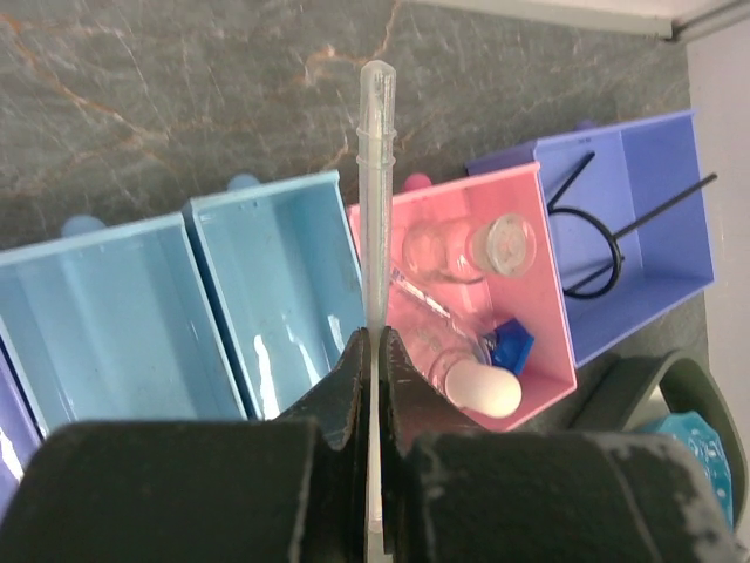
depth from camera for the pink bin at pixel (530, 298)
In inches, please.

14 inches

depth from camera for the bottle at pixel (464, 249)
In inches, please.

11 inches

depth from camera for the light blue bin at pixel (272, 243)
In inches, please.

11 inches

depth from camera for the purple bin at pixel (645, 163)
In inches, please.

18 inches

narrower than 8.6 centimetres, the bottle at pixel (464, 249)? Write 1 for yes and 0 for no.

1

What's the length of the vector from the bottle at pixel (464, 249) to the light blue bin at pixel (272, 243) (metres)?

0.12 metres

